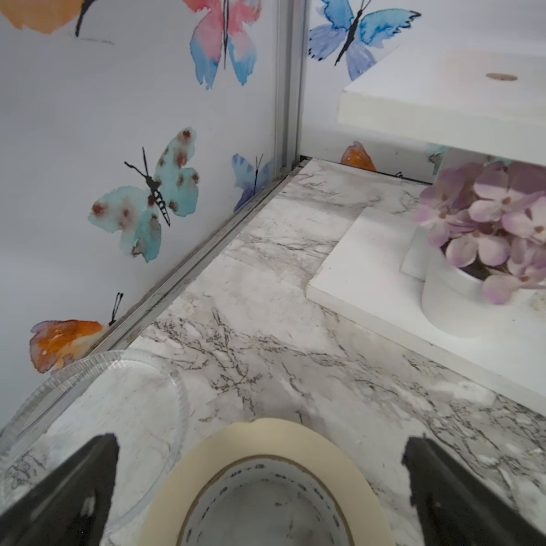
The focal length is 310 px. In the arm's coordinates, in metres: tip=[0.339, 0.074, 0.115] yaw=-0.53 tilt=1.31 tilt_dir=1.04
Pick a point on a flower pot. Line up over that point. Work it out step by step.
Flower pot: pixel (457, 310)
Going straight down, the gripper lands at: (260, 535)
Offset right in the picture ≈ 0.139 m
Offset up in the picture ≈ 0.108 m
Picture right, in the arm's axes = (cos(yaw), sin(yaw)) = (cos(-0.53), sin(-0.53)) = (0.863, -0.506)
Picture up, in the arm's axes = (-sin(yaw), cos(yaw)) = (0.506, 0.863)
Move = offset right × picture right + offset up × picture up = 0.139 × (0.863, -0.506) + 0.108 × (0.506, 0.863) = (0.175, 0.023) m
Goal = tip + move = (0.339, 0.074) + (0.175, 0.023) = (0.514, 0.097) m
Distance to move = √(0.175² + 0.023²) = 0.177 m
Lined up already (within 0.02 m)? 0.177 ≥ 0.02, so no
